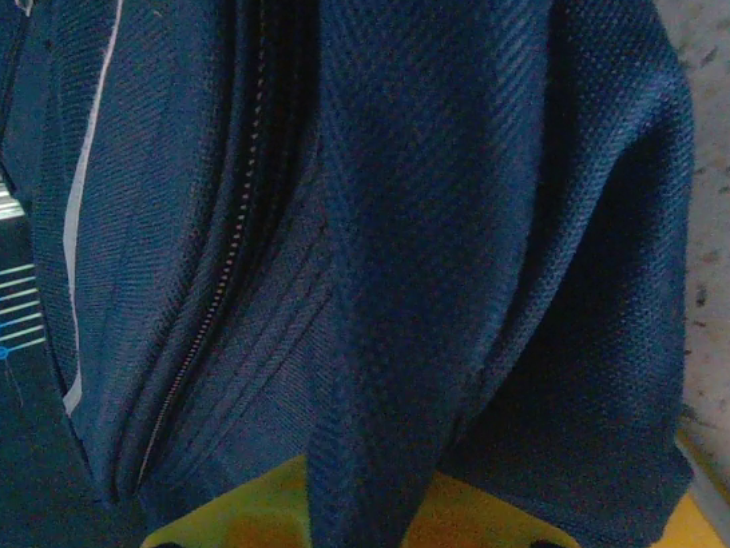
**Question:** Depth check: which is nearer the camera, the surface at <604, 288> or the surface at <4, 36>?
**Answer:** the surface at <604, 288>

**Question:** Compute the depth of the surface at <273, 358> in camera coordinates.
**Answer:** approx. 116 mm

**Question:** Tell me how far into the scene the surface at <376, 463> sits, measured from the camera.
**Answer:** approx. 64 mm

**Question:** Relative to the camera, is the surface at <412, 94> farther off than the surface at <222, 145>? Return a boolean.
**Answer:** false

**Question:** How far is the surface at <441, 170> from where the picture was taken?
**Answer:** approx. 64 mm

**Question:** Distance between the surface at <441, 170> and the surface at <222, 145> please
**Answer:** approx. 48 mm

